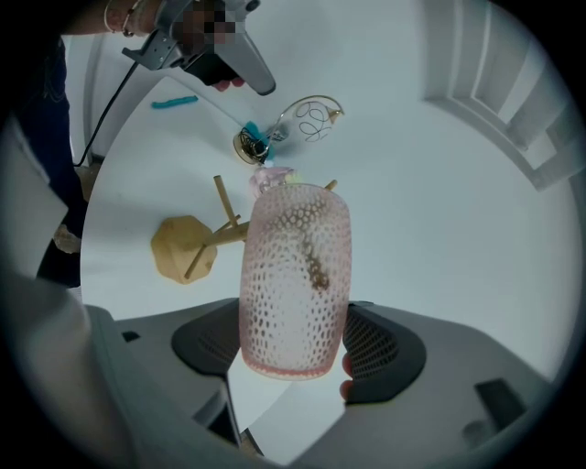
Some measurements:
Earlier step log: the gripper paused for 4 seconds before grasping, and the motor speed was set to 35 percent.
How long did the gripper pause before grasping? 4 seconds
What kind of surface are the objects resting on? A white tabletop
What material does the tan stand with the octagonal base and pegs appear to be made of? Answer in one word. Wood
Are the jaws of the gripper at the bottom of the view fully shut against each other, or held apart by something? The jaws are held apart, gripping a pink container between them.
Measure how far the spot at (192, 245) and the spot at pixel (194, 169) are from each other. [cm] Around 21.7 centimeters
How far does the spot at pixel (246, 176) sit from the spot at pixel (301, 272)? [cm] Around 54.1 centimeters
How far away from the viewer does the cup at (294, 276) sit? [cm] Around 6.8 centimeters
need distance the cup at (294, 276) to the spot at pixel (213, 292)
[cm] Around 36.7 centimeters
